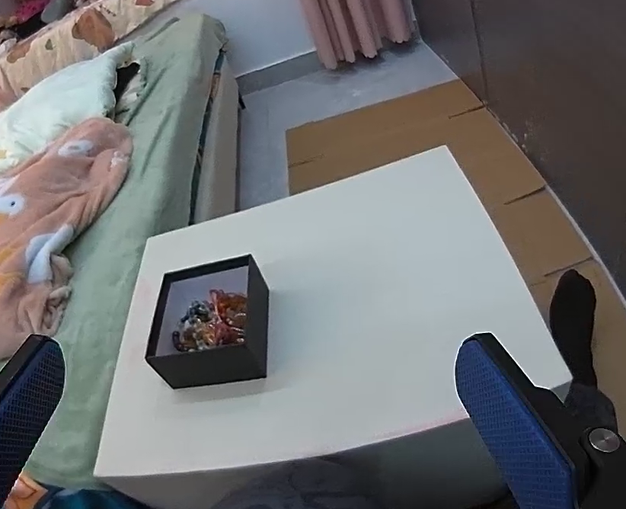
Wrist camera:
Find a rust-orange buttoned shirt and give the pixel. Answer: I can't see the rust-orange buttoned shirt here.
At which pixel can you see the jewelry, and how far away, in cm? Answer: (208, 320), 48 cm
